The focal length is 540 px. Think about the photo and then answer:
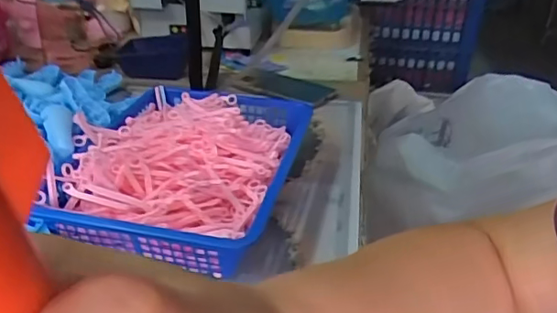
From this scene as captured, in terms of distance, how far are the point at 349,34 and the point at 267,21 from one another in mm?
183

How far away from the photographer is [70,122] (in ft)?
1.853

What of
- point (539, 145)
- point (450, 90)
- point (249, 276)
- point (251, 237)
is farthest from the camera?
point (450, 90)

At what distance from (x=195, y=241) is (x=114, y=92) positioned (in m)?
0.467

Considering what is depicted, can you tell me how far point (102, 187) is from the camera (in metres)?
0.493

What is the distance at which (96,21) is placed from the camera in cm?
90.3

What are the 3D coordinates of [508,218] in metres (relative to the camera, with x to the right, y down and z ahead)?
(0.136, 0.037, 0.319)

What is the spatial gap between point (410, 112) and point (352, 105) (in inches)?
23.49

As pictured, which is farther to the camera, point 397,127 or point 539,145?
point 397,127

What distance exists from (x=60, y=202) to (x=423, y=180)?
569 millimetres

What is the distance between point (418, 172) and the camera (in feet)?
2.845

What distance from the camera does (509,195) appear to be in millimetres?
871

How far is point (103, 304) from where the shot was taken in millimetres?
86

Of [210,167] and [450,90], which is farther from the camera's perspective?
[450,90]

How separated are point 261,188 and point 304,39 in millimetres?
598

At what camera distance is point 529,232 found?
302 millimetres

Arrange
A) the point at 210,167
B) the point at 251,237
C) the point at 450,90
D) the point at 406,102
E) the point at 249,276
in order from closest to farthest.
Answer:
the point at 251,237 → the point at 249,276 → the point at 210,167 → the point at 406,102 → the point at 450,90

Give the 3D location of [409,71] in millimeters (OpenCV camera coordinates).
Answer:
(383, -247, 1577)

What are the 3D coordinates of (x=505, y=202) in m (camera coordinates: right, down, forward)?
(0.368, 0.075, 0.878)

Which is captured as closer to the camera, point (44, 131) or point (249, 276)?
point (249, 276)

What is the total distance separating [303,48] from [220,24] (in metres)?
0.190

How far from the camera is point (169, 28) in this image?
1015 mm

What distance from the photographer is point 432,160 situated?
2.872 ft
